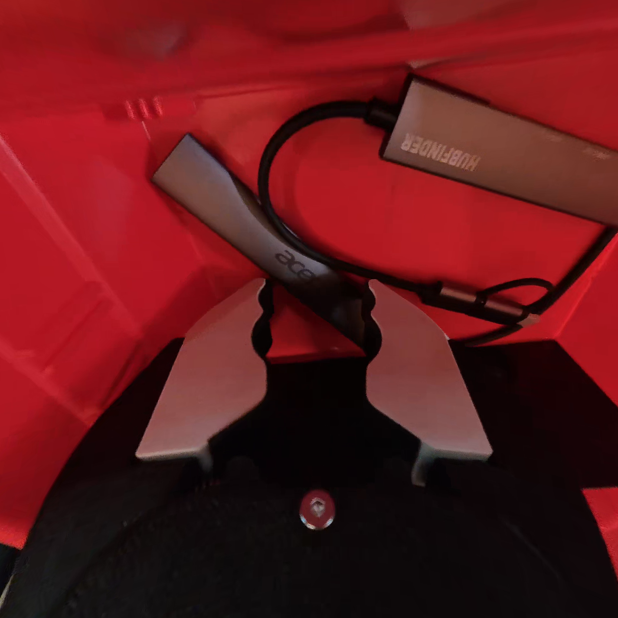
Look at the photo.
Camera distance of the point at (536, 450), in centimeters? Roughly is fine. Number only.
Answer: 6
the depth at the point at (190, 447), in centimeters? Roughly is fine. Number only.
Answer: 6
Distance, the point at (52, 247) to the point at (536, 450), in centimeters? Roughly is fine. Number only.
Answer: 11
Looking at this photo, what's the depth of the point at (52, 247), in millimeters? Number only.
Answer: 71
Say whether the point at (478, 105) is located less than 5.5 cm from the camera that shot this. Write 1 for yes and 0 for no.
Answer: 0
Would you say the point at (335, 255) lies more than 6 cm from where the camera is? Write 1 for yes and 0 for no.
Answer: 1
